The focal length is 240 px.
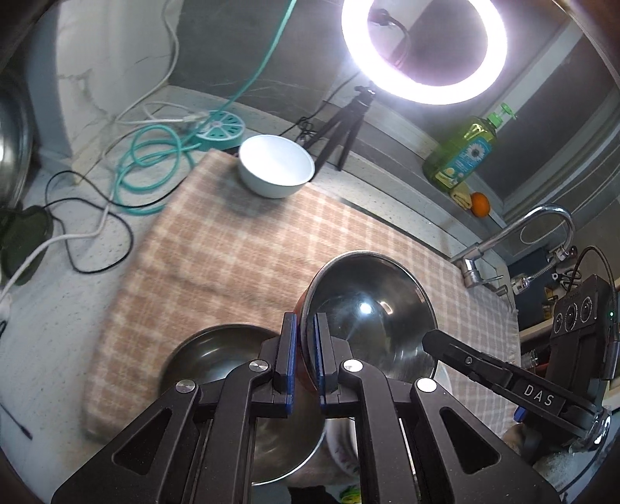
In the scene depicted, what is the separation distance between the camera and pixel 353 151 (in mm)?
481

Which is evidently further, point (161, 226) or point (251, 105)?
point (251, 105)

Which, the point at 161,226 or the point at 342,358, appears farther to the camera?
the point at 161,226

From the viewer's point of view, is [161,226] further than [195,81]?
No

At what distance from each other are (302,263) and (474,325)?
0.42m

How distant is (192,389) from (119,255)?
284mm

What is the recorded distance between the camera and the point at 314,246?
1.116 feet

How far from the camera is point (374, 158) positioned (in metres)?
0.48

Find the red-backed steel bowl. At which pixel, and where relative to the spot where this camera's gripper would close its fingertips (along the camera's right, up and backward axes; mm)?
(371,310), offset (51, -6, -47)

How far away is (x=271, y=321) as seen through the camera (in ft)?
0.88

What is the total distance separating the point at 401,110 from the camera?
0.48 meters

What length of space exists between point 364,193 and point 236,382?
0.50m

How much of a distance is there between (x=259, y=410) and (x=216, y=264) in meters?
0.23

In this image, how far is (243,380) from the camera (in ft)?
0.23

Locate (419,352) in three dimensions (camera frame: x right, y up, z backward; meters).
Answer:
(0.085, -0.072, -0.155)

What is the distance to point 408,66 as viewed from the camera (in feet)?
0.83

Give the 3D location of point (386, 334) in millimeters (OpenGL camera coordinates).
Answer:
(64, -61, -174)

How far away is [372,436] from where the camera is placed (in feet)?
0.15

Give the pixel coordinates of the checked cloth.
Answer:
[232, 248]
